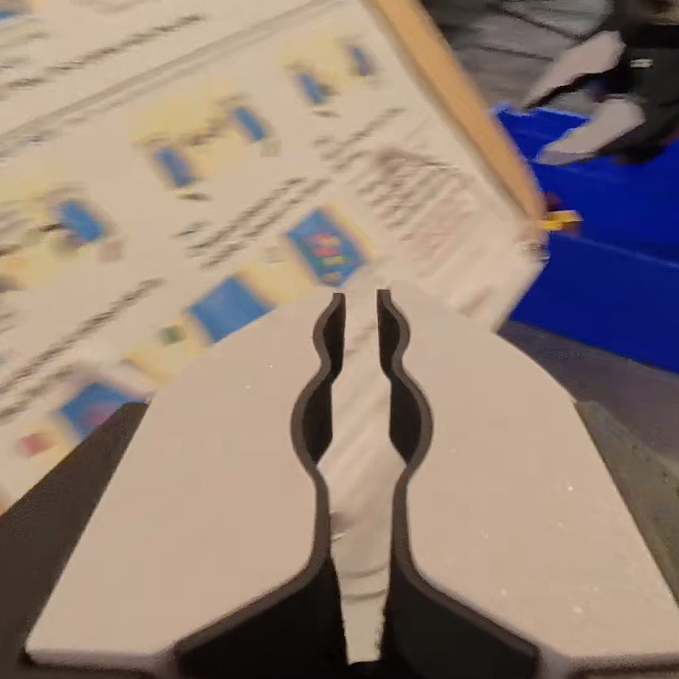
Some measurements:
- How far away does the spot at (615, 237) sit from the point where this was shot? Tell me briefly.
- In camera coordinates, the spot at (615, 237) has a depth of 0.662m.
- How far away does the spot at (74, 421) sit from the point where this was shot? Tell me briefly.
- In camera coordinates, the spot at (74, 421) has a depth of 0.203m.
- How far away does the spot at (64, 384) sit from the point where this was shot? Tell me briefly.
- In camera coordinates, the spot at (64, 384) has a depth of 0.204m.
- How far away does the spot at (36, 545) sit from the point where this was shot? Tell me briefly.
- In camera coordinates, the spot at (36, 545) has a depth of 0.074m.
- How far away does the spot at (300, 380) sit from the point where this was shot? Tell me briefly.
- In camera coordinates, the spot at (300, 380) has a depth of 0.099m.
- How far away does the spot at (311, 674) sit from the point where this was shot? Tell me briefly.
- In camera coordinates, the spot at (311, 674) has a depth of 0.345m.
